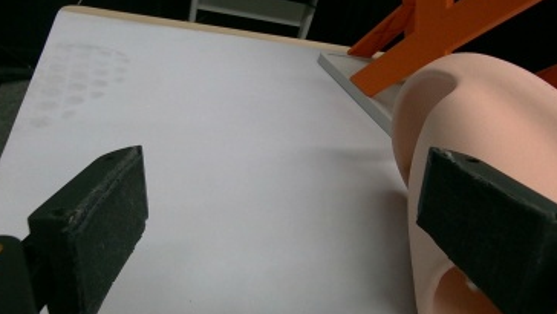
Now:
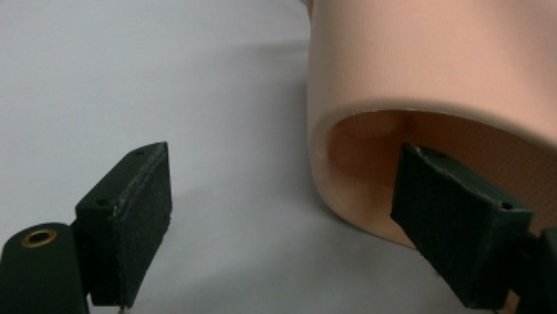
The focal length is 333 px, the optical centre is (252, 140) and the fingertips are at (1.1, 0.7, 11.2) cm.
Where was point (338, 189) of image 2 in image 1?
out of view
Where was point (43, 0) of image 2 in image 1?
[155, 82]
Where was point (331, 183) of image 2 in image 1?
[433, 312]
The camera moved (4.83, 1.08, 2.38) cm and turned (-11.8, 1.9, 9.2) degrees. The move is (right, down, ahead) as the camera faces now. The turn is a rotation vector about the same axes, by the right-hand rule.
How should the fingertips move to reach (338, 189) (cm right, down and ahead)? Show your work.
Same point in image 1: out of view, so can't triangulate
Estimated depth ≈ 13.0 cm
Right of the camera = (x - centre x) * depth / focal length = (338 - 252) * 13.0 / 333 = 3.4 cm
Down from the camera = (y - centre y) * depth / focal length = (189 - 140) * 13.0 / 333 = 1.9 cm
Offset = (right, down, depth) - fingertips = (3.4, 1.9, 13.0) - (1.1, 0.7, 11.2) = (2.3, 1.2, 1.8) cm
If I closed now, would that point be between the fingertips? maybe
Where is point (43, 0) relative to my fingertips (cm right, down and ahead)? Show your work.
Same point in image 1: (155, 82)
Lens distortion: small
With the camera's turn undone = (155, 82) rotated by (11.8, -1.9, -9.2) degrees = (123, 26)
Shift in x = 123 - 43 = 80 px
Pixels from centre = 123 - 252 = -129 px
Depth = (focal length * move right - pixels from centre * move ahead) / shift = (333 * 4.83 - (-129) * 2.38) / 80 = (1608.39 - (-307.02)) / 80 = 1915.41 / 80 = 23.9 cm
Right of the camera ≈ -15.2 cm
Down from the camera ≈ -10.2 cm
Offset = (right, down, depth) - fingertips = (-15.2, -10.2, 23.9) - (1.1, 0.7, 11.2) = (-16.3, -10.9, 12.7) cm
If I closed now, would that point be between the fingertips? no
